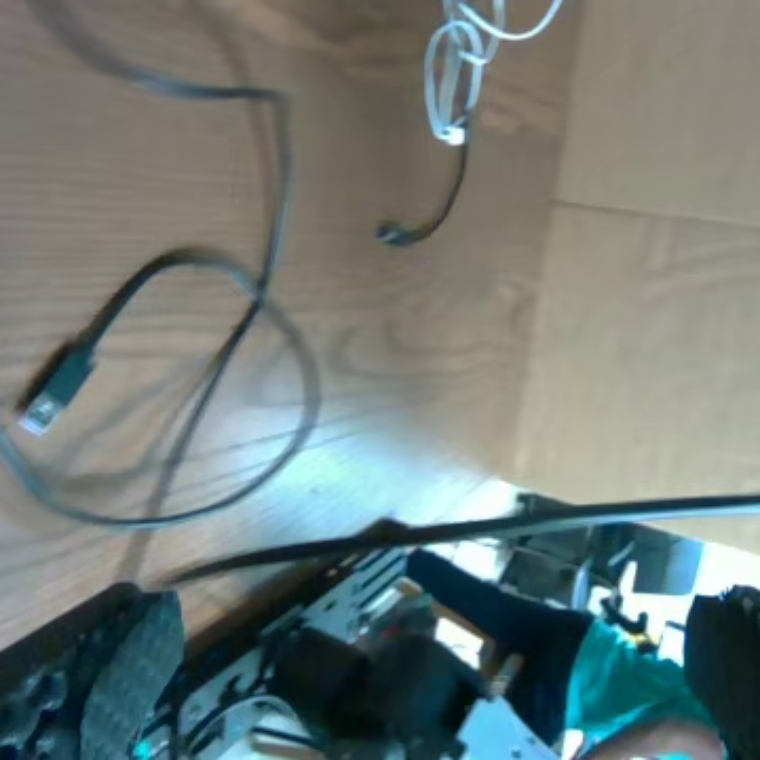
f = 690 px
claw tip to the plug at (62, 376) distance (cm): 28.4
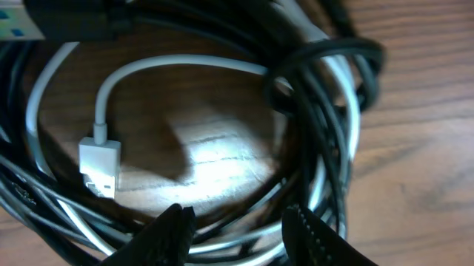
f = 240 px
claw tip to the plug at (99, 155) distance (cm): 5.8
